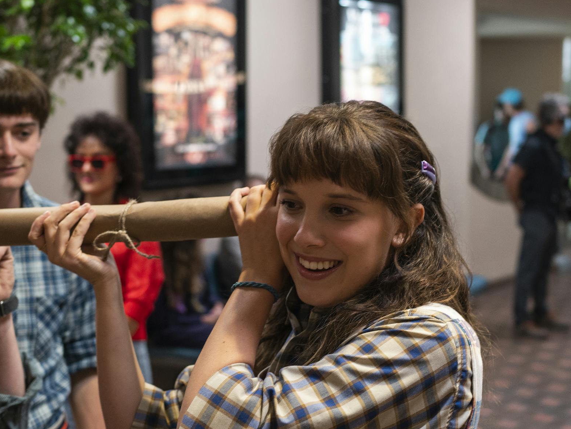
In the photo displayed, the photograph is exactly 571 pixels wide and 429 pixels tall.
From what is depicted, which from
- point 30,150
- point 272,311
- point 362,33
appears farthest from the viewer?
point 362,33

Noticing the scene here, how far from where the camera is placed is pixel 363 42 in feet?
23.7

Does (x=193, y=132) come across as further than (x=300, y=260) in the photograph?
Yes

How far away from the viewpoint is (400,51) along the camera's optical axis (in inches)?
300

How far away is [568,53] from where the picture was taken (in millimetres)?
17213

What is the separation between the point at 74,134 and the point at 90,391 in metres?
1.62

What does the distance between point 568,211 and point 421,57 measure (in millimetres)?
4535

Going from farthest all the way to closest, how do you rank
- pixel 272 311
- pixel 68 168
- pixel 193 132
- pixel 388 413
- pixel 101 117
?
pixel 193 132
pixel 68 168
pixel 101 117
pixel 272 311
pixel 388 413

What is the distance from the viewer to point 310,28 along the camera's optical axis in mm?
6855

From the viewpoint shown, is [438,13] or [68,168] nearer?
[68,168]

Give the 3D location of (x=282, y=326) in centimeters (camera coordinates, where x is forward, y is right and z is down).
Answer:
(147, -1, 18)

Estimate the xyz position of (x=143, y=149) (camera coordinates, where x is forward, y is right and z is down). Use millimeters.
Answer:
(5414, -855, -388)

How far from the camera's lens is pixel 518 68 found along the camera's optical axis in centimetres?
1877

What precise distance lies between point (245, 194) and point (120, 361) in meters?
0.35

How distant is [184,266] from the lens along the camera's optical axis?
4.39m

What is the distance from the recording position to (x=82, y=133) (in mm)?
3467

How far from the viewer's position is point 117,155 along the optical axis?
136 inches

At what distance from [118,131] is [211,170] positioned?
8.00ft

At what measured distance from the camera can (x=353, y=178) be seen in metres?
1.24

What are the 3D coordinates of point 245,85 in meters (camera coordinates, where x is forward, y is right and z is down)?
(6.13, -0.27, -0.87)

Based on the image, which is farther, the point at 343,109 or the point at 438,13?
the point at 438,13

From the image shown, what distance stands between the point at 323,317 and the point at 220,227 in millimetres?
203

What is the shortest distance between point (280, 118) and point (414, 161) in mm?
5387
